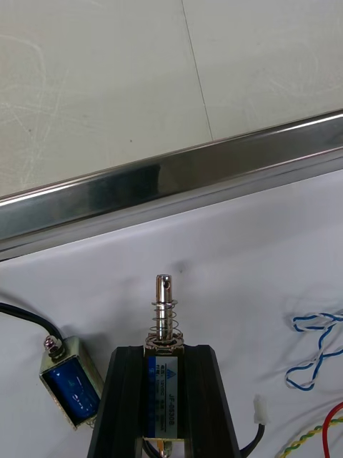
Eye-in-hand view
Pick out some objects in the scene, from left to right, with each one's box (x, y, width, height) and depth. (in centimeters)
- blue solenoid: [39, 336, 64, 93]; 10.4 cm
- blue white twisted wire: [285, 312, 58, 79]; 13.6 cm

